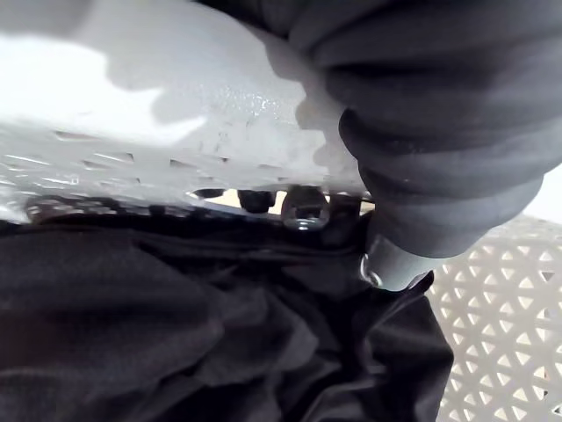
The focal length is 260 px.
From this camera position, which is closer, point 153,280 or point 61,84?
point 61,84

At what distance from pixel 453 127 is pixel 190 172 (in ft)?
0.22

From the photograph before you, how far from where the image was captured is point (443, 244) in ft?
0.23

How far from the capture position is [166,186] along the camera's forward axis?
0.304 ft

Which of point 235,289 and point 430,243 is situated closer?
point 430,243

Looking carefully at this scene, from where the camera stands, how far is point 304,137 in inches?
2.71

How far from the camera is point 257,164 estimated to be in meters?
0.07

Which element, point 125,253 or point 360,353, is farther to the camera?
point 360,353

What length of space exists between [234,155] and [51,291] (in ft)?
0.27

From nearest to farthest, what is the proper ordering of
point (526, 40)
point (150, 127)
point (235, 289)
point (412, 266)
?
point (526, 40)
point (150, 127)
point (412, 266)
point (235, 289)

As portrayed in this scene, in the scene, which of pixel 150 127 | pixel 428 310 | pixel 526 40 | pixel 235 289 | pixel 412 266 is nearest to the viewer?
pixel 526 40

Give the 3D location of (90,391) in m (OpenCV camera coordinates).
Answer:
(-0.066, 0.056, 0.087)

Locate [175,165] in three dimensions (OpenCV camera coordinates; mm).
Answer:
(-33, -16, 76)

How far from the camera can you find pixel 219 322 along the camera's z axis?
0.11 meters

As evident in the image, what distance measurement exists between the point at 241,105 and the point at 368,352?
12.5 cm

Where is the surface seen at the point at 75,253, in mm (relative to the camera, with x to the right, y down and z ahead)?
(-77, 12, 96)

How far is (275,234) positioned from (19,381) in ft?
0.32

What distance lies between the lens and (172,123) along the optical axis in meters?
0.06

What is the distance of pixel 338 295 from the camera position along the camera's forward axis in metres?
0.13

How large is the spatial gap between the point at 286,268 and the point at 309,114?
0.07 m

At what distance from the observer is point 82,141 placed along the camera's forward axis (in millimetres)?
66

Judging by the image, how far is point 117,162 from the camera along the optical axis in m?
0.07
